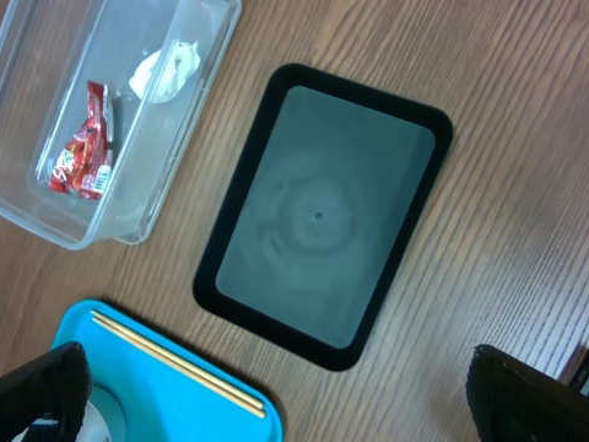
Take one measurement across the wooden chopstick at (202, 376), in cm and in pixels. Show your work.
True size ≈ 23.8 cm
Endpoints: (93, 316), (264, 411)
Apparent size = sqrt((264 - 93)^2 + (411 - 316)^2) = 196 px
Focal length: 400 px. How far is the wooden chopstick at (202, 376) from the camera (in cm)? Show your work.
Depth = focal length * true size / apparent size = 400 * 23.8 / 196 = 48.6 cm
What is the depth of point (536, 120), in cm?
38.1
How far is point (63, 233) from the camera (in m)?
0.397
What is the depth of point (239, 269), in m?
0.451
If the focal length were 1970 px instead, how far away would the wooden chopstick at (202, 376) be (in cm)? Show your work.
Depth = focal length * true size / apparent size = 1970 * 23.8 / 196 = 239.2 cm
